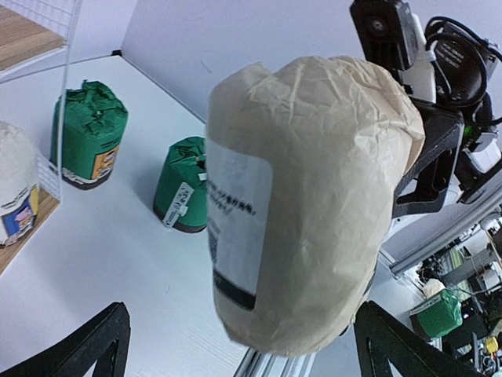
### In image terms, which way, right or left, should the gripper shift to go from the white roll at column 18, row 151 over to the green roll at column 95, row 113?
Right

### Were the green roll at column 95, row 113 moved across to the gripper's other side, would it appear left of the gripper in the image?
No

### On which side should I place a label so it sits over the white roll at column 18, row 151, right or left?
Left

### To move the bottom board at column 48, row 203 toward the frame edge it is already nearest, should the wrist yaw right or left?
Right

